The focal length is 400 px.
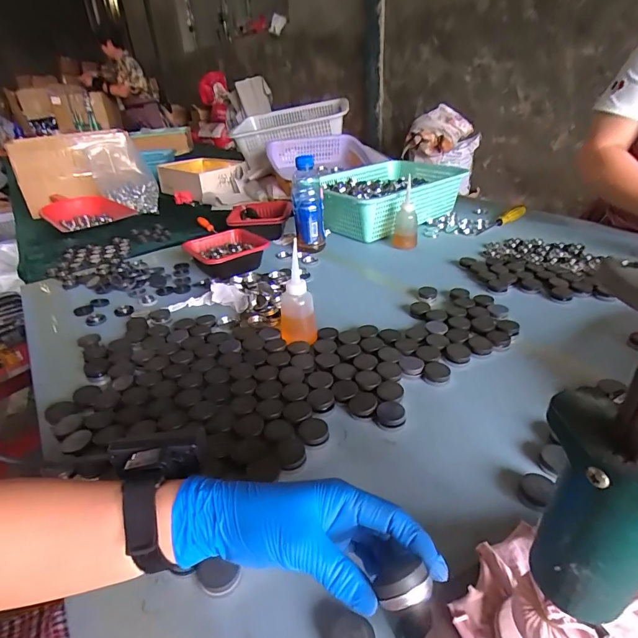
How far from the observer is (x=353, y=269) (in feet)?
2.87

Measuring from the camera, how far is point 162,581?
33.1 cm

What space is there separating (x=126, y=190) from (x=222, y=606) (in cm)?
135.1

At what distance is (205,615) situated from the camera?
0.31 m

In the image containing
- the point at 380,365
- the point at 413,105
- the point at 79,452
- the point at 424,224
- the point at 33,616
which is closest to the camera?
the point at 33,616

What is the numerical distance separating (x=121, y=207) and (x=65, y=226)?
17.8 cm

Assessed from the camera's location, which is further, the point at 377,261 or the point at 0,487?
the point at 377,261

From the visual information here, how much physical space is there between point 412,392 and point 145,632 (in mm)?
352

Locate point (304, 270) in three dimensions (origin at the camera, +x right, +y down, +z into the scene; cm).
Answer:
(-3.0, -10.1, 83.9)

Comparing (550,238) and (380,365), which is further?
(550,238)

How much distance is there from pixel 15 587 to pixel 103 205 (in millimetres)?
1276

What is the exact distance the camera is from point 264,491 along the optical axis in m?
0.27

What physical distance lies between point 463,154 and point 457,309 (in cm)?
206.6

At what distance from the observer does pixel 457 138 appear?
2.37 m

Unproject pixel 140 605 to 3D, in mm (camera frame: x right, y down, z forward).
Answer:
(-140, 225, 316)

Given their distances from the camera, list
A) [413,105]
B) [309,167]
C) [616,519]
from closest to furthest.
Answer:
[616,519] → [309,167] → [413,105]

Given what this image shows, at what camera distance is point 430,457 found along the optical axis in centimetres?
42.5

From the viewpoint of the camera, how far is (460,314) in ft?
2.11

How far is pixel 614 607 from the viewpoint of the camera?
0.19 m

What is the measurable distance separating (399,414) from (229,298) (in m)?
0.41

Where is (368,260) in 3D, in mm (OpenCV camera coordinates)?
(112, -132, 904)

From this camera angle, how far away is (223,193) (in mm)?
1437

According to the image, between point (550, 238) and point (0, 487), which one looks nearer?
point (0, 487)
